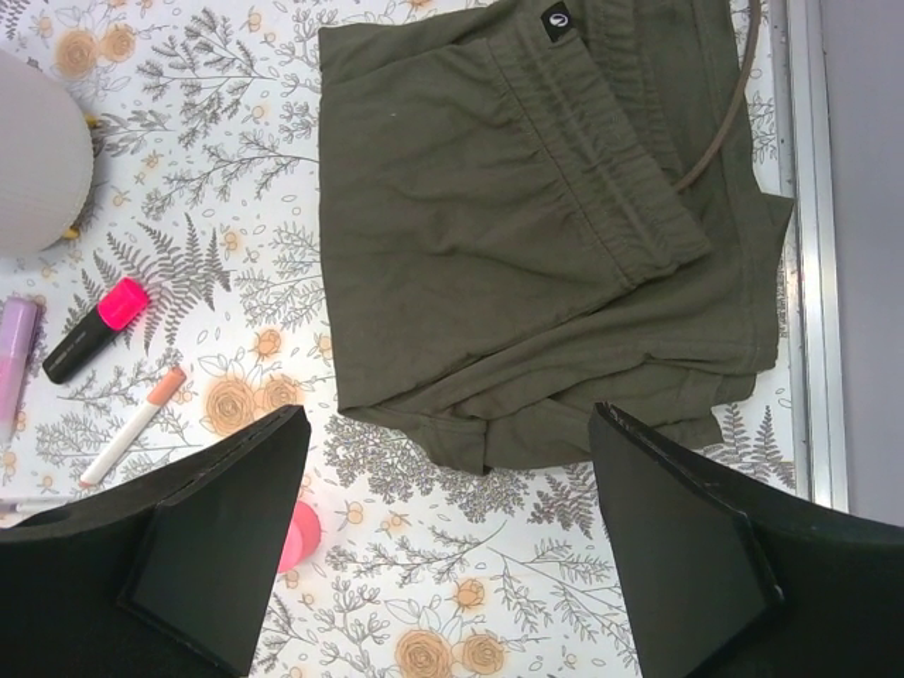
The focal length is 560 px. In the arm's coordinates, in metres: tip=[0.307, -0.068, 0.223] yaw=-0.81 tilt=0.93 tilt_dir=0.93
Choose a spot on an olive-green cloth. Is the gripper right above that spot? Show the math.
Olive-green cloth: pixel (523, 274)
Where the gripper would land: (524, 389)
Offset right in the picture: about 0.001 m
Offset up in the picture: about 0.069 m
Picture right, in the arm's axes = (cos(yaw), sin(yaw)) = (cos(-0.81), sin(-0.81)) = (0.689, -0.724)
Picture up, in the arm's axes = (-sin(yaw), cos(yaw)) = (0.724, 0.689)
Move = offset right * picture right + offset up * picture up = 0.001 * (0.689, -0.724) + 0.069 * (0.724, 0.689) = (0.051, 0.047) m
New position = tip + move = (0.307, -0.068) + (0.051, 0.047) = (0.358, -0.021) m
Length of the move = sqrt(0.051^2 + 0.047^2) = 0.069 m
Lined up (within 0.02 m)? 0.069 >= 0.02, so no
